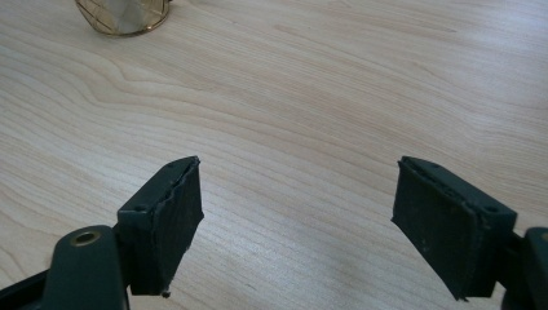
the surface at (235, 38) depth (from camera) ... 23.3 cm
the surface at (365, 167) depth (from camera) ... 16.5 cm
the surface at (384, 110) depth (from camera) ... 18.9 cm
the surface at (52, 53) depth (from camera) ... 22.4 cm
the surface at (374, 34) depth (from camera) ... 23.5 cm
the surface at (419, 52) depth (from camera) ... 22.1 cm
